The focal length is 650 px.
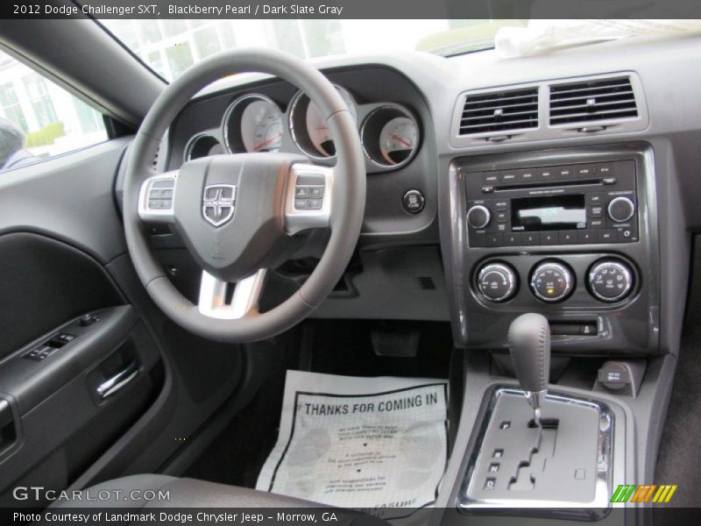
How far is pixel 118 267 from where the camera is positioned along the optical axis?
54.3 inches

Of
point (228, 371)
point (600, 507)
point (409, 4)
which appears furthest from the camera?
point (228, 371)

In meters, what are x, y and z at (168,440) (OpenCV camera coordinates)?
(-0.41, 0.40, 1.45)

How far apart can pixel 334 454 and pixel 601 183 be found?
2.79 feet

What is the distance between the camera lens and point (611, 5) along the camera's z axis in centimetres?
119

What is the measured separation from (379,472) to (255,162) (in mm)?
775

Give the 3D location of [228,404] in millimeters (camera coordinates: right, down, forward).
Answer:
(-315, 365, 1662)

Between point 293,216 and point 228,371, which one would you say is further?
point 228,371

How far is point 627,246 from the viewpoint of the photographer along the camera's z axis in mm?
1042

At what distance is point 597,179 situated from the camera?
3.42 feet

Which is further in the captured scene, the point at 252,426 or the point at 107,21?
the point at 252,426

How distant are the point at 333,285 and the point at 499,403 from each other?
392mm

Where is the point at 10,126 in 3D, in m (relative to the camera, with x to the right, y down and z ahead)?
(-0.74, -0.30, 1.41)

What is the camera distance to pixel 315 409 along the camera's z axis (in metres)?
1.62

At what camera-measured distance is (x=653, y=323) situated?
1061 millimetres

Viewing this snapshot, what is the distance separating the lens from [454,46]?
54.4 inches

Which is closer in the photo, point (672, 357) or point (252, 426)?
point (672, 357)

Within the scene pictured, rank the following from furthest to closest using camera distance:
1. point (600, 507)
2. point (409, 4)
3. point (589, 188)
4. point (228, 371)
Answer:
point (228, 371)
point (409, 4)
point (589, 188)
point (600, 507)

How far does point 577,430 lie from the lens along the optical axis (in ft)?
3.33

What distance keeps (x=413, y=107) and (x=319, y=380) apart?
2.55 ft

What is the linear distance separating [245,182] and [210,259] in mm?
133

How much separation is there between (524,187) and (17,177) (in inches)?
37.3

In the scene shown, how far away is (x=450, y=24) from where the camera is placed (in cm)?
134
